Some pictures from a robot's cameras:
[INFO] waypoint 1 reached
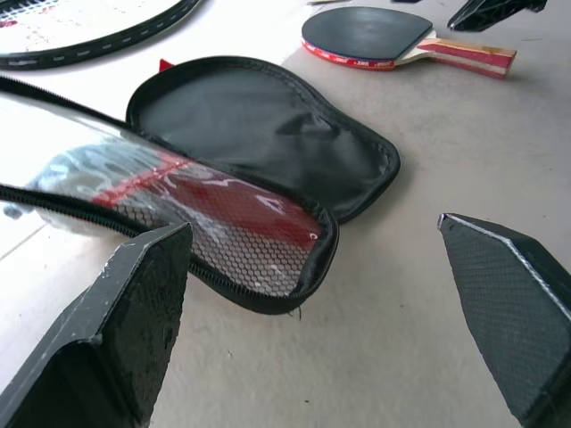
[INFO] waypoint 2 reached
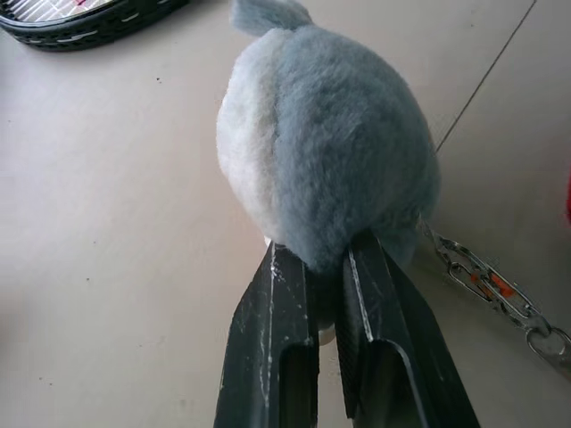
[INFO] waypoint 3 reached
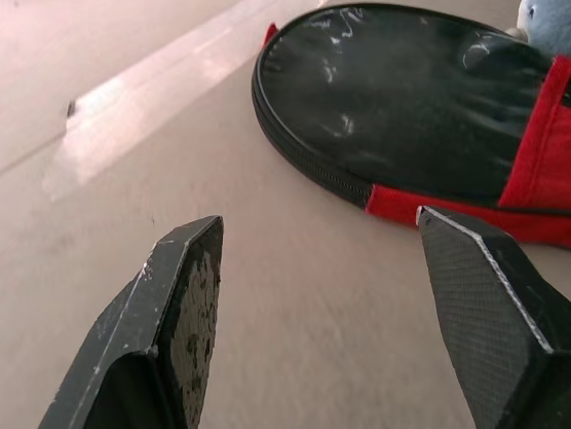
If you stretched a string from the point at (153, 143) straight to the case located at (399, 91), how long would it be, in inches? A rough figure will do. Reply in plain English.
Close to 5 inches.
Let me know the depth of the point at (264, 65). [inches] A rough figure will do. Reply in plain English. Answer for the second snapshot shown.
The depth is 3 inches.
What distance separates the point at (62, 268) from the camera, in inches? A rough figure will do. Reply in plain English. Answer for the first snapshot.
I'd say 9 inches.
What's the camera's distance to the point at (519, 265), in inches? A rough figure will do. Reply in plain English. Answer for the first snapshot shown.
Looks like 3 inches.
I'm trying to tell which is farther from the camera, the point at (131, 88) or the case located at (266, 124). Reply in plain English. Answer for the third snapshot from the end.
The point at (131, 88) lies farther out.
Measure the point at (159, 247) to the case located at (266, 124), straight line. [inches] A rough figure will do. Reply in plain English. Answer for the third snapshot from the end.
That's roughly 9 inches.
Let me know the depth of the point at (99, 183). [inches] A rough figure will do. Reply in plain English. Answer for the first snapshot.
Looks like 7 inches.
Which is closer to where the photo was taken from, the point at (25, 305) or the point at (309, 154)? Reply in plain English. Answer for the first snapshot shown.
Pretty sure it's the point at (25, 305).
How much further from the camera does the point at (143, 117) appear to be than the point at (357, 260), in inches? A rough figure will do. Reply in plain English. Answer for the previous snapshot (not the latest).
The point at (143, 117) is 5 inches farther back.
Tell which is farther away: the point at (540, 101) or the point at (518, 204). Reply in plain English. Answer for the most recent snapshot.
I'd go with the point at (540, 101).
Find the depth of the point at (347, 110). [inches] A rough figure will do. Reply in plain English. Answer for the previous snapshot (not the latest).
It's 3 inches away.
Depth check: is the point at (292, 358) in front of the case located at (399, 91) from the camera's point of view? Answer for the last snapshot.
yes
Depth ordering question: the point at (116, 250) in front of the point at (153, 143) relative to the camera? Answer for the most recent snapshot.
yes
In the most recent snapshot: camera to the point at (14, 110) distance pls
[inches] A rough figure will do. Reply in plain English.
It's roughly 8 inches from the lens.
